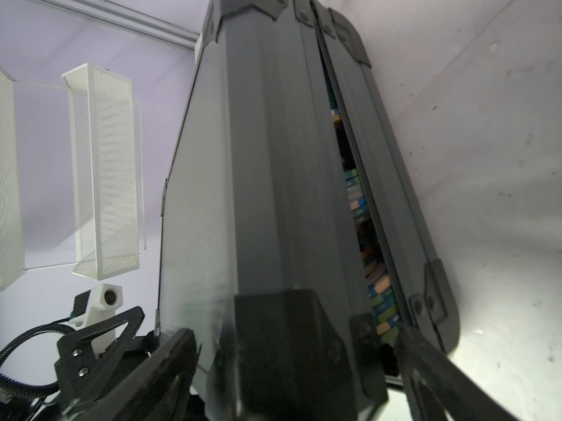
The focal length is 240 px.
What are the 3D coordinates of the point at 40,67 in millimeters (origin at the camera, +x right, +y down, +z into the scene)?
(-462, -259, 479)

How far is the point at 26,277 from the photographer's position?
1.587ft

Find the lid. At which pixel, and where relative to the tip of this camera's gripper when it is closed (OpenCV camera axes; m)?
[270,182], offset (-0.010, -0.059, -0.006)

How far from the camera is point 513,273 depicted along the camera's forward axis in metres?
0.11

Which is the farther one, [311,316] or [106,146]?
[106,146]

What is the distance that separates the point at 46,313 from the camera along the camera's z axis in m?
0.50

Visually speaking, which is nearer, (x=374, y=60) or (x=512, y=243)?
(x=512, y=243)

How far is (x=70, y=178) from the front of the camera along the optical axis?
508 millimetres

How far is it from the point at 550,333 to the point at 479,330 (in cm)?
2.7

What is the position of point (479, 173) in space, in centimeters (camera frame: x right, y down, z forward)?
(10.3, -1.8, 11.5)

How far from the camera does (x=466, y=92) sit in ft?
0.39

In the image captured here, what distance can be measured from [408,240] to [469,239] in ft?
0.13

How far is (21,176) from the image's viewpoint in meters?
0.47

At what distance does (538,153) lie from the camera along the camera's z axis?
97mm

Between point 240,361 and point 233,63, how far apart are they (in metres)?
0.11

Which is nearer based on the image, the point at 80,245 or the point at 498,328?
the point at 498,328

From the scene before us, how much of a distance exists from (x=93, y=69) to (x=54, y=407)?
0.43 metres

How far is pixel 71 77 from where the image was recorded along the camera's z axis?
1.412ft
